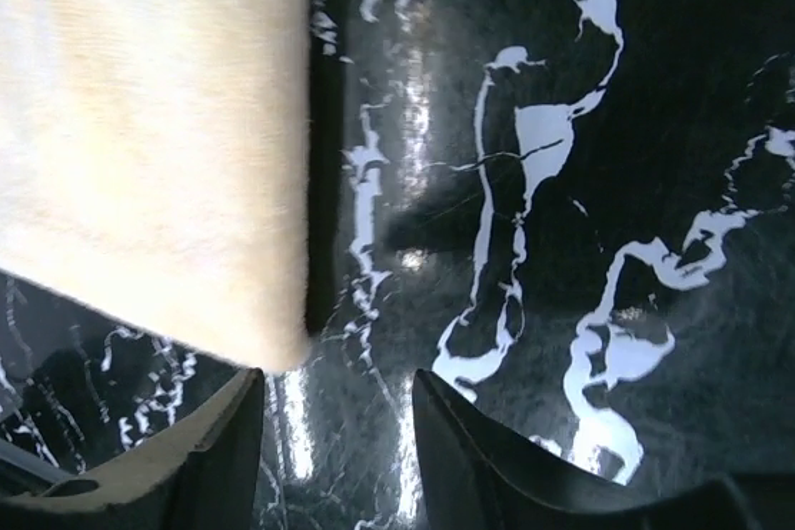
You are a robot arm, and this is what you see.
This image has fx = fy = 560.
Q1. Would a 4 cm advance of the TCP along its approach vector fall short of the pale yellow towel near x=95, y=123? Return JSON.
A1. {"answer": true}

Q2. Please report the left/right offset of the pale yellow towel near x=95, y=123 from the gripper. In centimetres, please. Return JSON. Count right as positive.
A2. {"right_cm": -8}

